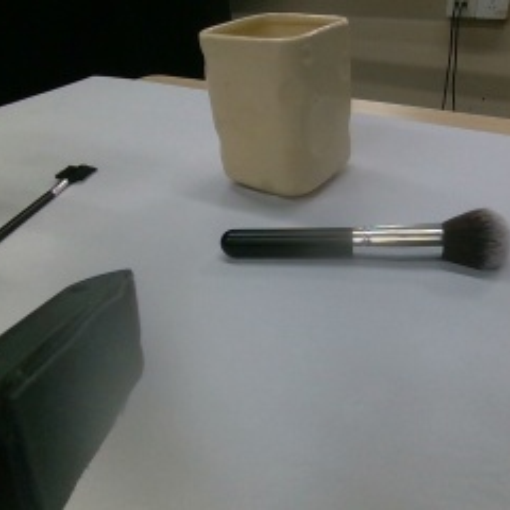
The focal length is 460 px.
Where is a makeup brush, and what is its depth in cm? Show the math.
Location: (468, 239)
Edges: (222, 239), (508, 239)
Size in pixels = 508 - 222 = 286 px
Actual size: about 16.1 cm
Distance from the camera = focal length * actual size / size in pixels = 460 * 16.1 / 286 = 25.9 cm
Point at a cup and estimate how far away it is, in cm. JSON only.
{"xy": [279, 75], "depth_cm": 27.4}
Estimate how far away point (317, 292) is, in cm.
24.9
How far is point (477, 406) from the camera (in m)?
0.19
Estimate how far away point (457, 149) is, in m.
0.39
